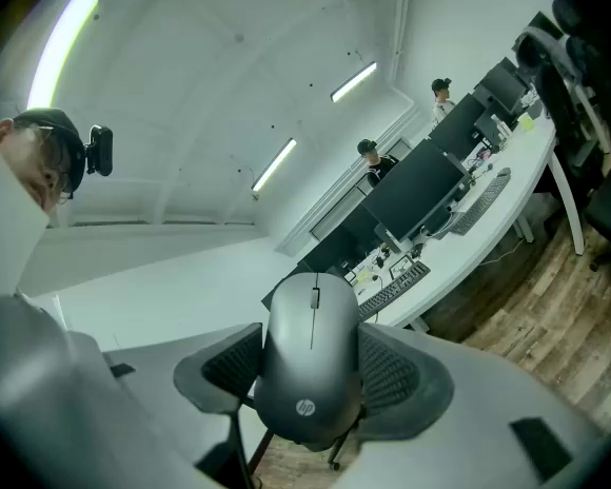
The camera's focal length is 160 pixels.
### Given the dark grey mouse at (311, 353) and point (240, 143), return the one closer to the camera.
dark grey mouse at (311, 353)

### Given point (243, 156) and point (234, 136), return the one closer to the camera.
point (234, 136)

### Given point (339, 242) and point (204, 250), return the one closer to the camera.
point (339, 242)

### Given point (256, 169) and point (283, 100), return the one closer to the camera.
point (283, 100)

